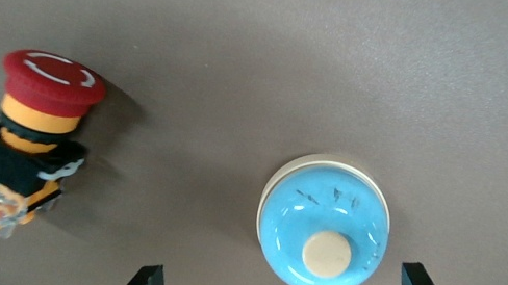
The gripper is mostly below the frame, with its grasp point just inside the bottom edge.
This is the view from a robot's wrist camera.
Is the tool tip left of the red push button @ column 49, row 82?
No.
